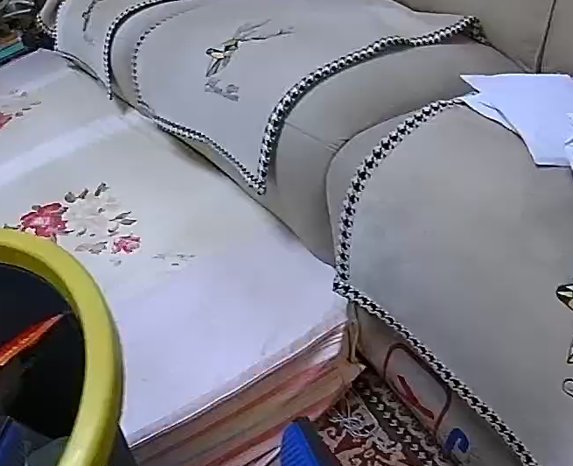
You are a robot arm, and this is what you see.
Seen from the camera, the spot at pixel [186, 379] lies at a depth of 75.3 centimetres.
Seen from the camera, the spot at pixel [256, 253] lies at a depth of 94.3 centimetres.
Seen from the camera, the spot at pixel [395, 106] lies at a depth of 79.0 centimetres.
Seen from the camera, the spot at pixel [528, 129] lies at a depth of 63.9 centimetres.
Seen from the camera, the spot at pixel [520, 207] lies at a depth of 56.1 centimetres.
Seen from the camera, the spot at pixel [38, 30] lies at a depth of 209.9 centimetres.
